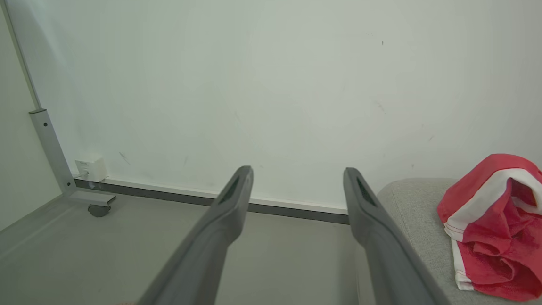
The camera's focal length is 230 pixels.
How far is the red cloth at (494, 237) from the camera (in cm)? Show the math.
True size ≈ 16.1 cm
Edges: (470, 289), (531, 162)
Size in the image = √((531 − 470)² + (289 − 162)²) = 141 px
Distance = focal length × true size ÷ size in the image = 230 × 16.1 ÷ 141 = 26.3 cm
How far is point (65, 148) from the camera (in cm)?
89.1
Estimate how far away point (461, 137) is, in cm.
64.8
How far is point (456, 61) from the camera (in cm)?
56.9
